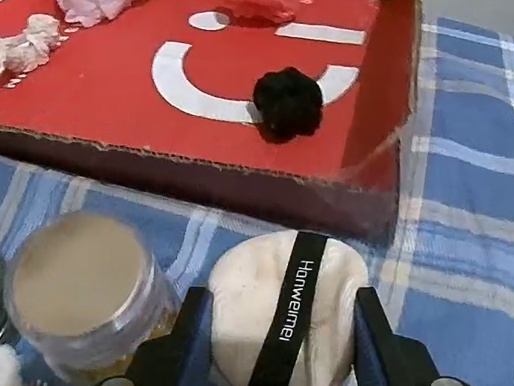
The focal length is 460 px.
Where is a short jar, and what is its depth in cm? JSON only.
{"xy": [85, 299], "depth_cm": 9.6}
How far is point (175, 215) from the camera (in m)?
0.200
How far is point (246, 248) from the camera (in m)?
0.129
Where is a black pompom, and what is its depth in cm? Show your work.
Position in the image: (288, 104)
Edge pixels: (252, 114), (322, 94)
Apparent span = sqrt((322 - 252)^2 + (114 - 94)^2) = 73 px
Physical span: about 3.9 cm
Depth = focal length * physical span / apparent span = 460 * 3.9 / 73 = 24.6 cm
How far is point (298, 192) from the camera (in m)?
0.176
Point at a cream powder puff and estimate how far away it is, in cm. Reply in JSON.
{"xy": [327, 306], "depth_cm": 11.4}
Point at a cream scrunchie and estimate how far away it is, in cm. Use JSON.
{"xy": [14, 52], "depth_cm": 28.4}
